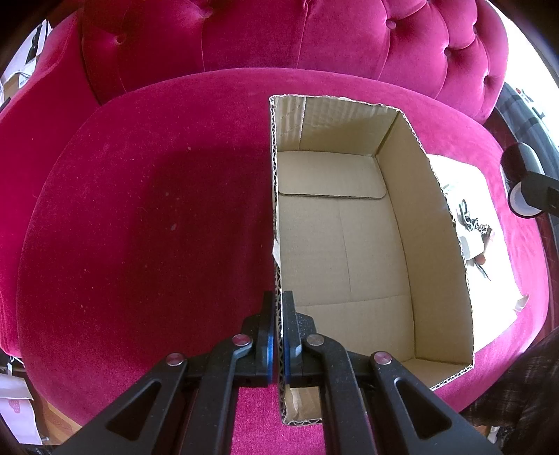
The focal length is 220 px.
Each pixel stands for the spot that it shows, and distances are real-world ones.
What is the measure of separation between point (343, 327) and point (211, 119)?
257mm

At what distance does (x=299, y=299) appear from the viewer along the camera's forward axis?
0.148 meters

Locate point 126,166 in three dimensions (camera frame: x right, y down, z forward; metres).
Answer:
(-0.173, -0.086, 0.194)

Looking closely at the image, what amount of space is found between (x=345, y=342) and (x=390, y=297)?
5.0 centimetres

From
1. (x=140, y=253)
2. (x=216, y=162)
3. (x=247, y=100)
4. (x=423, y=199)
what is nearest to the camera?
(x=423, y=199)

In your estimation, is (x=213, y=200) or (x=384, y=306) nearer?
(x=384, y=306)

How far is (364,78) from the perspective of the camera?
0.302 m

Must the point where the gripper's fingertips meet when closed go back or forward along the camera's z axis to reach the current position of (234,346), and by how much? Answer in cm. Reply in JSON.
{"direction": "back", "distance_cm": 5.7}

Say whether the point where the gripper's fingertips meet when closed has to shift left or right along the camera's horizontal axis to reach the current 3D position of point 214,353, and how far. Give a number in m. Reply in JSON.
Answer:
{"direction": "left", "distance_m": 0.023}

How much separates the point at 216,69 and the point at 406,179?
1.263 feet

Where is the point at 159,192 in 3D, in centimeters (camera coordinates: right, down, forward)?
(-11.1, -4.6, 18.0)

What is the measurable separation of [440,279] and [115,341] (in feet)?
0.827

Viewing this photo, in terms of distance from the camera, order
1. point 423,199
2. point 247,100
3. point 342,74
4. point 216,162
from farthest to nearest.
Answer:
point 342,74, point 247,100, point 216,162, point 423,199

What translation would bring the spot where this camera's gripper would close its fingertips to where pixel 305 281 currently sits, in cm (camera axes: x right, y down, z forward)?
(2.1, -0.5, 2.3)

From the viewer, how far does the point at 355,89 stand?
272mm

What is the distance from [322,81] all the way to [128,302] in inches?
15.35

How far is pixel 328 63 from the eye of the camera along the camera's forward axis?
0.302 m

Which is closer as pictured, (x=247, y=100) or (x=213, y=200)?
(x=213, y=200)

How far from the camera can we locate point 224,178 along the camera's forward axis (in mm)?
187

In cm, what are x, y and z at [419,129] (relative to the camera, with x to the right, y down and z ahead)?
(22.2, -17.2, 24.4)

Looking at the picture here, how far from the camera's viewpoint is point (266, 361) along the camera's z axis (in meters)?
0.069

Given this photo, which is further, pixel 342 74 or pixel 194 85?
pixel 342 74

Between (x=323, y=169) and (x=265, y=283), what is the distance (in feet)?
0.379

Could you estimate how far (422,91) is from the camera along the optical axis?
325mm

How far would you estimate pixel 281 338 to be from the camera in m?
0.082

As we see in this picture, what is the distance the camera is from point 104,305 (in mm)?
136

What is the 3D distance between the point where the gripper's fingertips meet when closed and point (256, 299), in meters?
0.022
